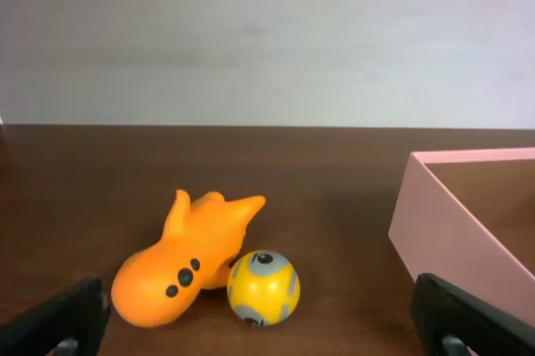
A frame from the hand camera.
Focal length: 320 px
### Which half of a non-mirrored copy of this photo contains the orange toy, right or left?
Left

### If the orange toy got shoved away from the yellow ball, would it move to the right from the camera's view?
No

